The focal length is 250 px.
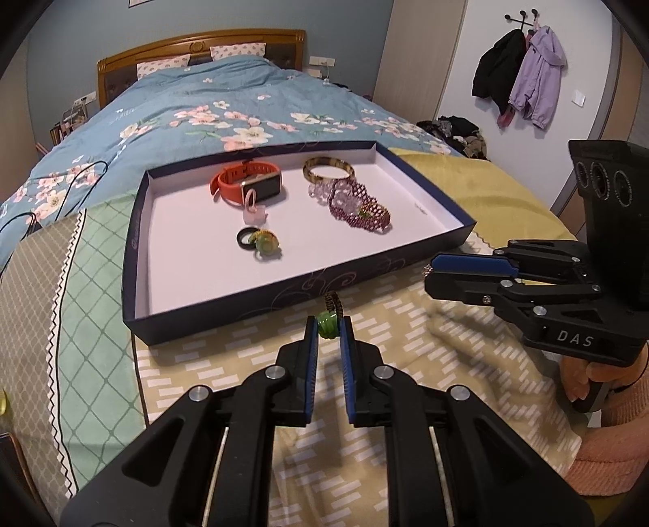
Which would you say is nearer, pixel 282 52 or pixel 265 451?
pixel 265 451

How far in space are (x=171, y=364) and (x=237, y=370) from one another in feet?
0.140

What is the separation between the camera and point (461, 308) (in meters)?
0.184

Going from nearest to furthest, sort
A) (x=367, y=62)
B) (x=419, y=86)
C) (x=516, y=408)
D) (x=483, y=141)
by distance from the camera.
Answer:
(x=516, y=408), (x=483, y=141), (x=419, y=86), (x=367, y=62)

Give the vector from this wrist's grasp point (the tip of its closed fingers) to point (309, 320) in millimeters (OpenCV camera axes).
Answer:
(-8, -6, -13)

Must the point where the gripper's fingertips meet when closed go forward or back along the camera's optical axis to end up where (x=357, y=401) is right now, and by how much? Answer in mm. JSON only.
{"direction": "back", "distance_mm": 59}

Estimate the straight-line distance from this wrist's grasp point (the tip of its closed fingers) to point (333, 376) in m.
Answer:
0.034

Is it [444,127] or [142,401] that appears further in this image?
[444,127]

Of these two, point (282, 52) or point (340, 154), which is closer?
point (340, 154)

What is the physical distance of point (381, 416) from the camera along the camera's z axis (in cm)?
6.6

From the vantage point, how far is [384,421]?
66 mm

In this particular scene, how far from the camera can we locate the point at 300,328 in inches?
6.11

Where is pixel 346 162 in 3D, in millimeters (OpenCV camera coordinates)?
(24, -123, 294)

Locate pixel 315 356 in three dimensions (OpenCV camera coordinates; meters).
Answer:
(-0.005, 0.038, 0.095)

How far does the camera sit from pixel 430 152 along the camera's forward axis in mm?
670

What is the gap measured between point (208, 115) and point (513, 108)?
1.624m

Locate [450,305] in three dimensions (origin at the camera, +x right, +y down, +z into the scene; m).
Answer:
(0.100, 0.036, 0.184)

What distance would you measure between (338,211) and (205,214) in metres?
0.128

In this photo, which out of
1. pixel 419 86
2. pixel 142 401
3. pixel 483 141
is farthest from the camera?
pixel 419 86

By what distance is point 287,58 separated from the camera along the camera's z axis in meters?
1.576

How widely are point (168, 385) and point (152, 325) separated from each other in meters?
0.037

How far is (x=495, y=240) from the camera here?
26.0 cm

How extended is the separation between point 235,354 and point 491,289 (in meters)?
0.151

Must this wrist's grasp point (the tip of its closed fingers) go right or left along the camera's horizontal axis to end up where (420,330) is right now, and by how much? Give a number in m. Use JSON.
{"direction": "right", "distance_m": 0.067}

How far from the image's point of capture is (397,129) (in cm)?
79.3

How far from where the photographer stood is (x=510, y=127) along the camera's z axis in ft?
3.731

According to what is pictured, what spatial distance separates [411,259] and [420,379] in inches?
3.85
